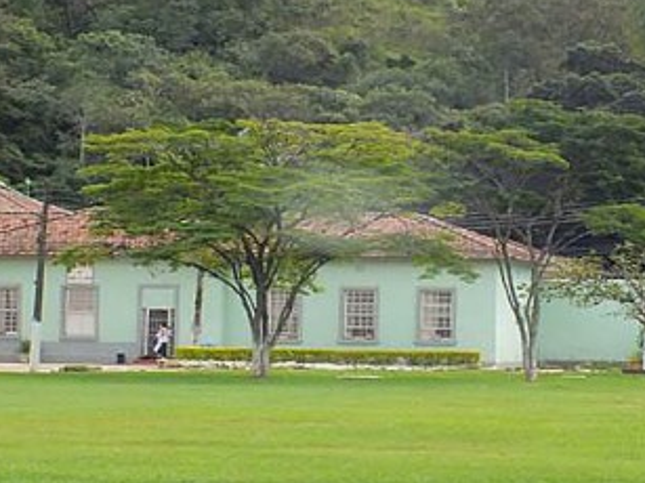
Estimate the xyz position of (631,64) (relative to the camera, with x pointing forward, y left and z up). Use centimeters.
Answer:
(5864, -1031, 593)

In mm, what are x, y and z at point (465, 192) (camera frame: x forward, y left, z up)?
(36427, -2951, 1020)

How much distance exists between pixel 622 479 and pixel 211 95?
48371 mm

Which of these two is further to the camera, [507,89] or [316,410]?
[507,89]

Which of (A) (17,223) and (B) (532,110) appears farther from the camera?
(A) (17,223)

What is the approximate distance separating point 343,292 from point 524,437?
2761 cm

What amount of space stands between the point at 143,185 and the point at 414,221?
27.7 ft

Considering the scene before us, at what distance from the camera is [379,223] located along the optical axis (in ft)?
130

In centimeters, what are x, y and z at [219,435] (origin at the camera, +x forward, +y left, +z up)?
(1769, 102, -194)

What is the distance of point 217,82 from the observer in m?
61.8

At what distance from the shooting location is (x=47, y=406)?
23.7 meters

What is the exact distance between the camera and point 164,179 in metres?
33.4

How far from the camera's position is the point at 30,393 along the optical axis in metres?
27.6

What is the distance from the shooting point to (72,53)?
71337mm

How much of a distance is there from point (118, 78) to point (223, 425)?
50.4m

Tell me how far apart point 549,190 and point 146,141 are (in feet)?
33.3

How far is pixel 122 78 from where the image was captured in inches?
2691

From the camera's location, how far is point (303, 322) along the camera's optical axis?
149 feet

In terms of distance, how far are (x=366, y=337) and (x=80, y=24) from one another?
38.0 meters

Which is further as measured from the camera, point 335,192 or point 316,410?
point 335,192

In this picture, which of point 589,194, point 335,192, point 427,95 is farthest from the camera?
point 427,95

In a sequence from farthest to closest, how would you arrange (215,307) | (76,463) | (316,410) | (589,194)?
(215,307) > (589,194) > (316,410) > (76,463)

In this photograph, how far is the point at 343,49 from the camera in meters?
75.4
